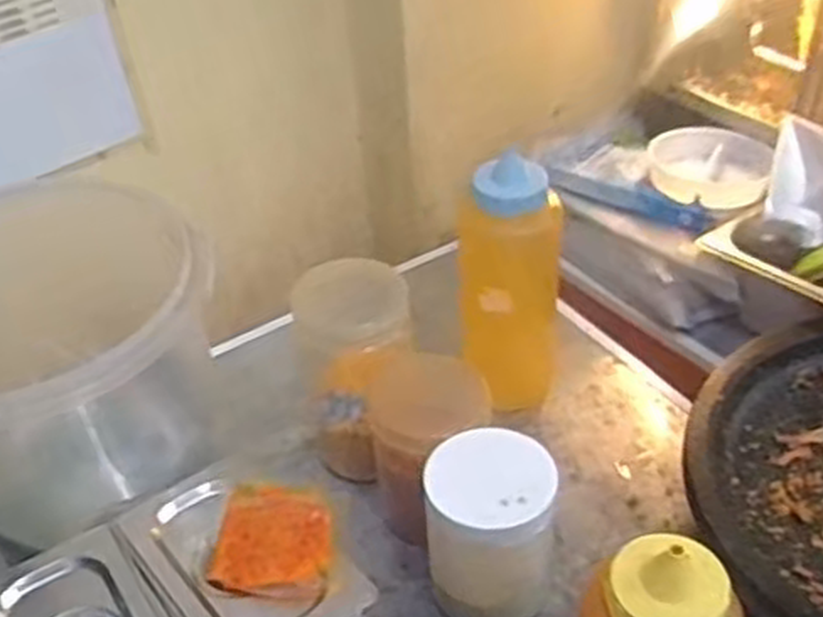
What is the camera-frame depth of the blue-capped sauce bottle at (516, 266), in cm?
80.0
